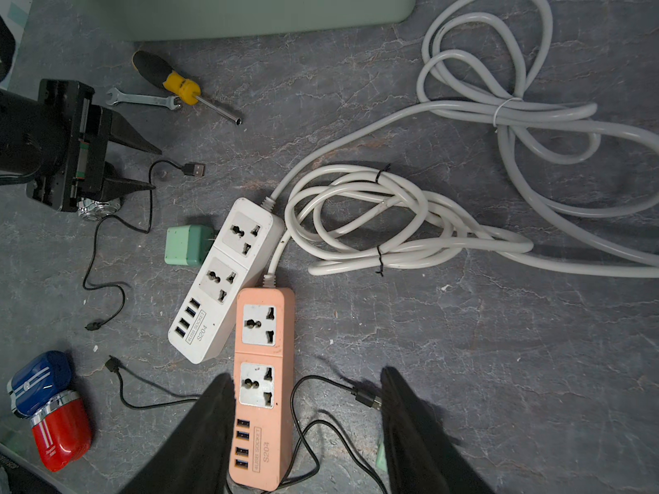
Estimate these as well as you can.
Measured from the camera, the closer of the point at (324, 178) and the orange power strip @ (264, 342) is the orange power strip @ (264, 342).
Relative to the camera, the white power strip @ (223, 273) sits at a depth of 0.267m.
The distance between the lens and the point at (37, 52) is 0.422m.
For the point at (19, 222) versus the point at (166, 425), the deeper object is the point at (19, 222).
